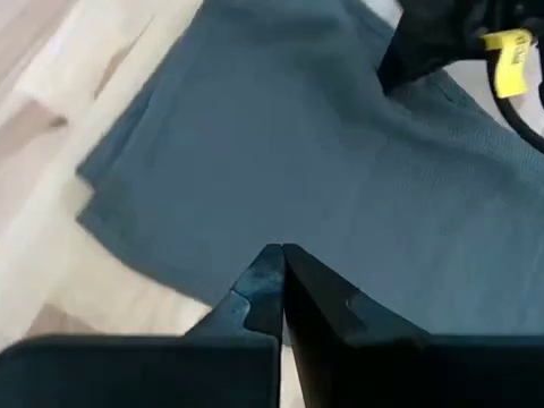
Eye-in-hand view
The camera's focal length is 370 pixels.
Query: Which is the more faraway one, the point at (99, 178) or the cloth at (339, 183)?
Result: cloth at (339, 183)
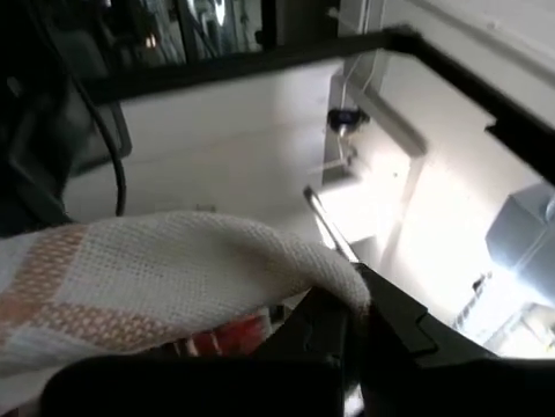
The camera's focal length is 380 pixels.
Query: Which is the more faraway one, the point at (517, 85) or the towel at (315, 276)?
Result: point at (517, 85)
